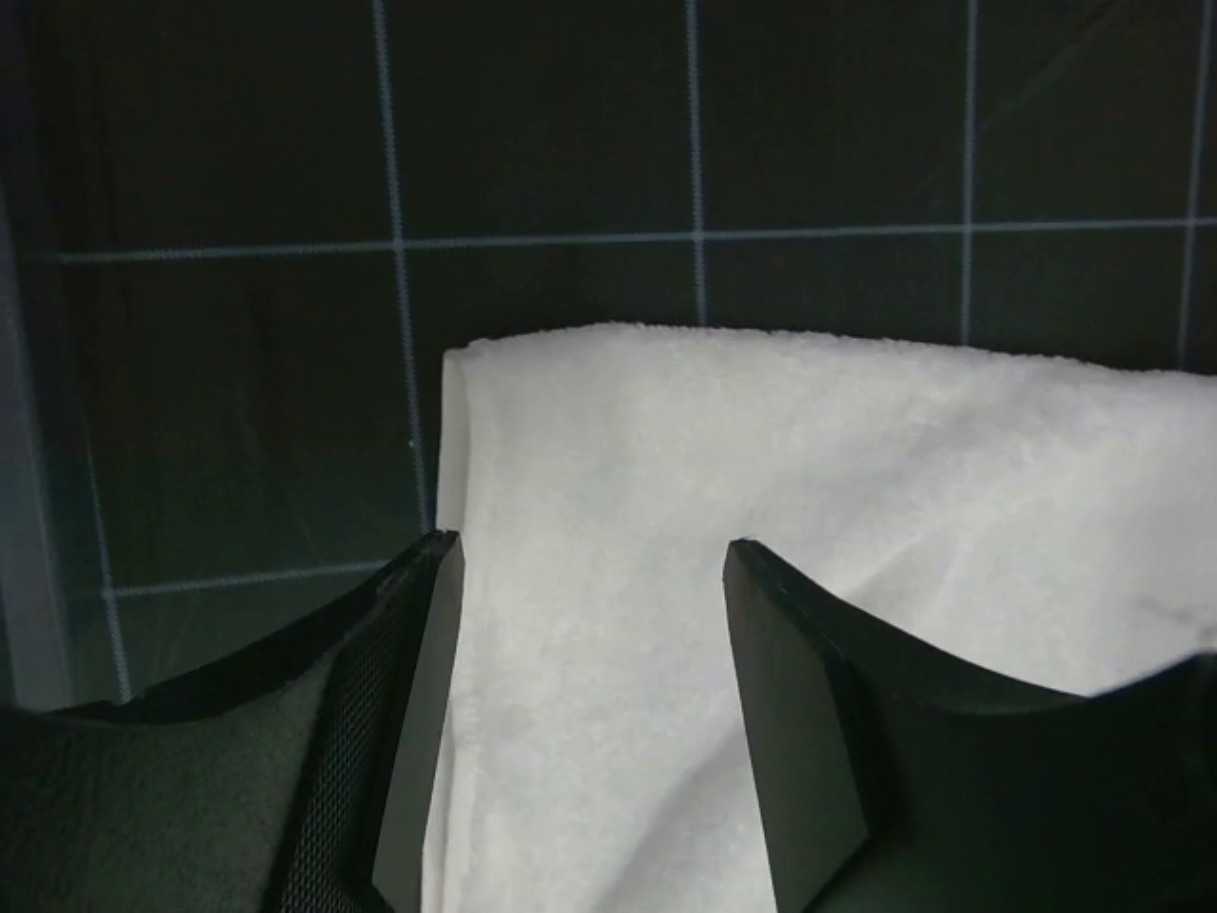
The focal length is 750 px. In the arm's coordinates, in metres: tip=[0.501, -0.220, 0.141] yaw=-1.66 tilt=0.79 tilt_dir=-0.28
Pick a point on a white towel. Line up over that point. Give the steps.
White towel: pixel (1016, 508)
Going straight down, the gripper lands at: (535, 483)
Error right in the picture ≈ 0.193 m
Error up in the picture ≈ -0.016 m
Picture right, in the arm's axes = (cos(yaw), sin(yaw)) = (cos(-1.66), sin(-1.66)) = (-0.089, -0.996)
Picture up, in the arm's axes = (-sin(yaw), cos(yaw)) = (0.996, -0.089)
Move = error right · picture right + error up · picture up = 0.193 · (-0.089, -0.996) + (-0.016) · (0.996, -0.089) = (-0.033, -0.191) m
Target = tip + move = (0.501, -0.220) + (-0.033, -0.191) = (0.468, -0.411) m
Distance to move = √((-0.033)² + (-0.191)²) = 0.194 m
Already lined up (within 0.02 m)? 0.194 ≥ 0.02, so no
